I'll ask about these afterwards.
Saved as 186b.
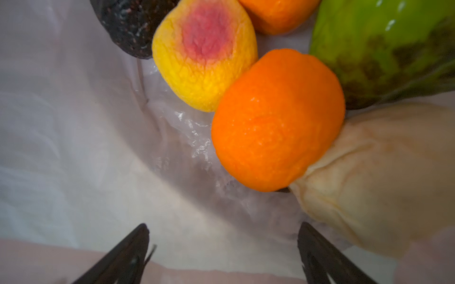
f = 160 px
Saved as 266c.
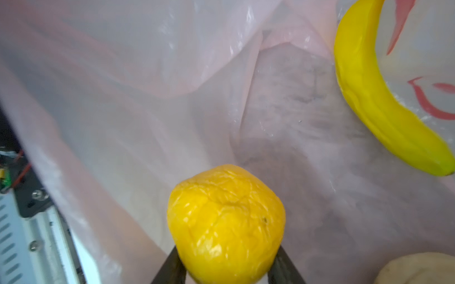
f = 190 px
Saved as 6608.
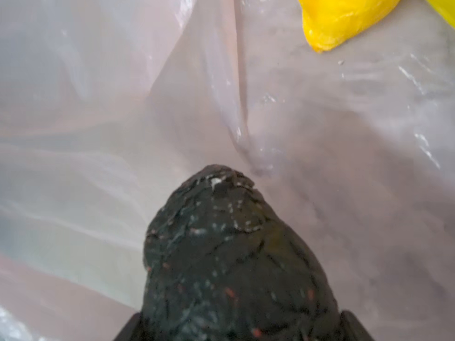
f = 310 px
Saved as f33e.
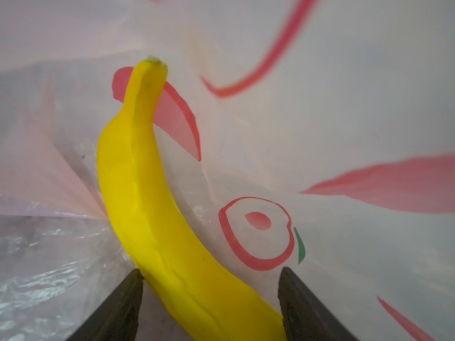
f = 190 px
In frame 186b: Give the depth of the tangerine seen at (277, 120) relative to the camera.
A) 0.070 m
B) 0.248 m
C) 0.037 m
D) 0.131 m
A

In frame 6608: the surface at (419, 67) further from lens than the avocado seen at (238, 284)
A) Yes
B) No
A

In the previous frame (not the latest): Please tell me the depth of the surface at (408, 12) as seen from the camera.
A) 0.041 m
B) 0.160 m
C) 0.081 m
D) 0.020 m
B

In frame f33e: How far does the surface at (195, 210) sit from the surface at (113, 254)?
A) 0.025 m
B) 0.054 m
B

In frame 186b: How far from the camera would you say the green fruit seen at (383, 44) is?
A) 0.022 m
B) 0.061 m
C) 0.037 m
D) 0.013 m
B

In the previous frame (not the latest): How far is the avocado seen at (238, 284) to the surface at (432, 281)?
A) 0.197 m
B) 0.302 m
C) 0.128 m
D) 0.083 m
C

